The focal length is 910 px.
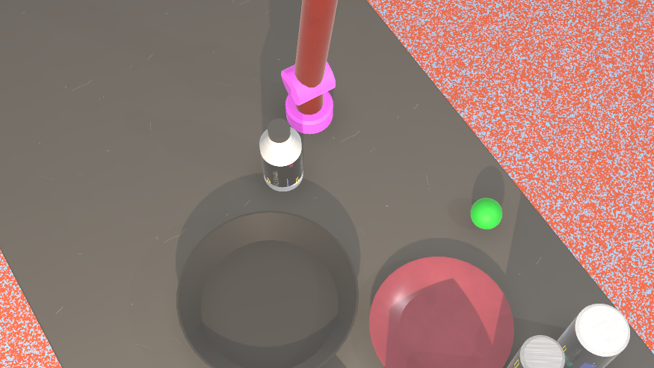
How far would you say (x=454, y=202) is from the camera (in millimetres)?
1305

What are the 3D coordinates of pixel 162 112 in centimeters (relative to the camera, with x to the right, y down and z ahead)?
(-24.7, -10.7, 137.0)

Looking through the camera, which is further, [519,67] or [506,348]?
[519,67]

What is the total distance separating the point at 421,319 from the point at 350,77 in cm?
39.5

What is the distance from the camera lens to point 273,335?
47.90 inches

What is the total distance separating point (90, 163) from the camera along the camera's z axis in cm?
133.3

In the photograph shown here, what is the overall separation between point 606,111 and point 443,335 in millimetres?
1403

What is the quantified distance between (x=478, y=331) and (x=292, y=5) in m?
0.595

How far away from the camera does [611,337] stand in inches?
43.03

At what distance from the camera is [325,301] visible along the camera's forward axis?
4.057ft

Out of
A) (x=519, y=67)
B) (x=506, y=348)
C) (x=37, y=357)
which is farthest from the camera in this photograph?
(x=519, y=67)

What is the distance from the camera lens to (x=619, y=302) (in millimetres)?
2196

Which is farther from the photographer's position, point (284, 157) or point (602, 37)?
point (602, 37)

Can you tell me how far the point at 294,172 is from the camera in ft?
4.165

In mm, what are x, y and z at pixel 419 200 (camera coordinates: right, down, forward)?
(133, 23, 1306)

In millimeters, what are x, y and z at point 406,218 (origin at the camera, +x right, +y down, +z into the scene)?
(113, 49, 1294)

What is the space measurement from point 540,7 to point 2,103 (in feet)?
5.452

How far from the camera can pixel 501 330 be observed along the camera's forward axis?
3.959ft

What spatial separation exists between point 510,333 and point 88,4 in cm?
82.9

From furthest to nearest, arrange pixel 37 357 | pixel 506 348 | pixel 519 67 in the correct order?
pixel 519 67
pixel 37 357
pixel 506 348

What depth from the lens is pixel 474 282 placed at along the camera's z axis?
48.68 inches

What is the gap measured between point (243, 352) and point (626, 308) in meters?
1.289
